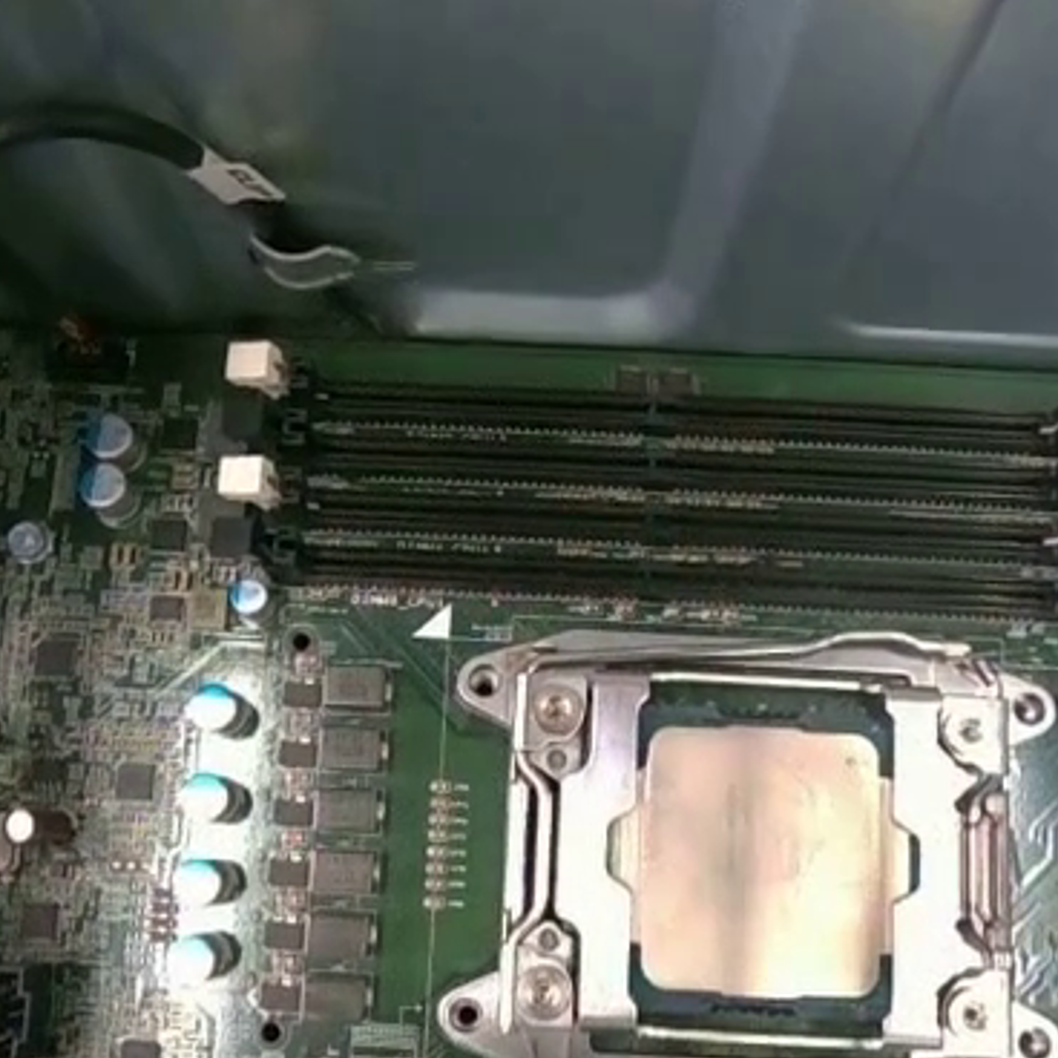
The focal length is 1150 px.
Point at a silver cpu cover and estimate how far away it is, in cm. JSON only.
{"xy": [760, 892], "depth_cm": 18.4}
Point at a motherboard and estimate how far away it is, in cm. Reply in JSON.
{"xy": [288, 662], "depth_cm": 19.8}
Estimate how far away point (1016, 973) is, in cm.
18.8
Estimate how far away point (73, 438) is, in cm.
20.5
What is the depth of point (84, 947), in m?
0.19
